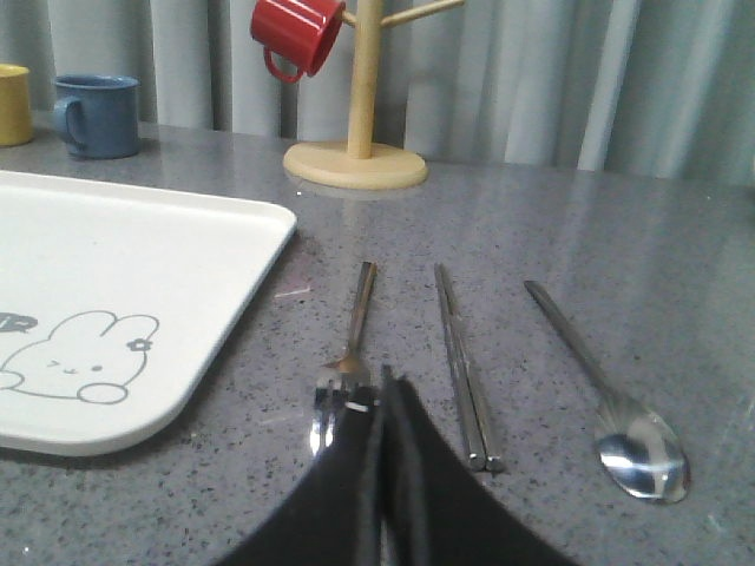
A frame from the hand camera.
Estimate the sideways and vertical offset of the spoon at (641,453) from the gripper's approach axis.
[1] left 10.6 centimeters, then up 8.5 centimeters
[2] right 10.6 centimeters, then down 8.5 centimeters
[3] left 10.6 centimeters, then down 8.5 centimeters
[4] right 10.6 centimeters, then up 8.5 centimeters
[2]
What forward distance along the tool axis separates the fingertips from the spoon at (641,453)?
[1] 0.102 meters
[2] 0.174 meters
[1]
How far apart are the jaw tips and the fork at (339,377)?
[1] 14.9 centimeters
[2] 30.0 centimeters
[1]
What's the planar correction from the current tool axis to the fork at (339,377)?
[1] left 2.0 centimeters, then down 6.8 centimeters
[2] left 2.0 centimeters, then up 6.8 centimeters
[1]
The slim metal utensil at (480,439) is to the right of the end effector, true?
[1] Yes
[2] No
[1]
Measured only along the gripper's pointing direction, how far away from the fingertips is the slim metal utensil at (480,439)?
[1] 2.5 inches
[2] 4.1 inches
[2]
